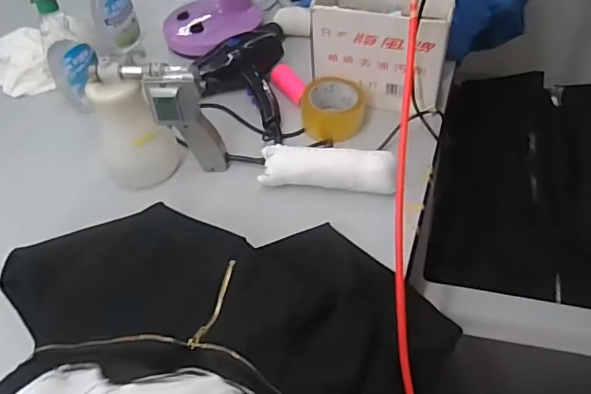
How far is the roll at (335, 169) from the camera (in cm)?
75.0
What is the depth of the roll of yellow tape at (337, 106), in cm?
85.0
